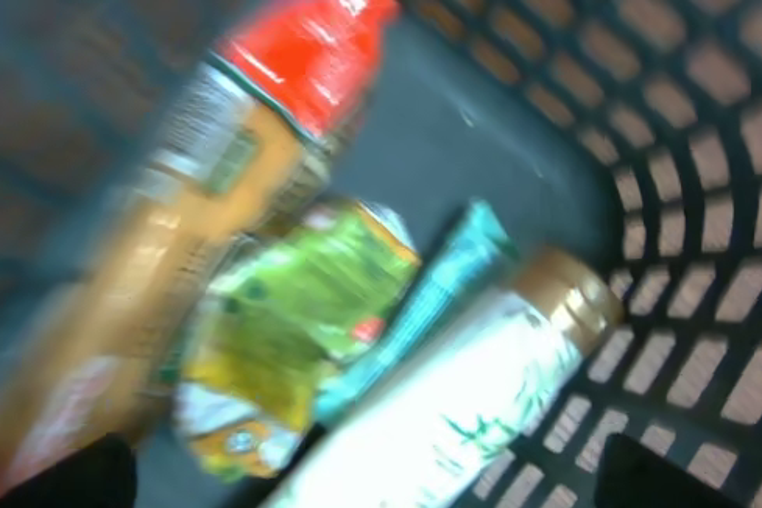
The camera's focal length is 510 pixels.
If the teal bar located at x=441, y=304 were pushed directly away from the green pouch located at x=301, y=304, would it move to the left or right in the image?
Right
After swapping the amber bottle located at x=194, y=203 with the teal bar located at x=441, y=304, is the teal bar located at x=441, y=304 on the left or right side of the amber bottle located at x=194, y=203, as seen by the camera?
Left
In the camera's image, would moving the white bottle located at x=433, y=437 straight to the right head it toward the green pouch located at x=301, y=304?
No
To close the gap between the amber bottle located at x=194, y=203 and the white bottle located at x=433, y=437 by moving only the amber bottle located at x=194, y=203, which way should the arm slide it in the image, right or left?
Right
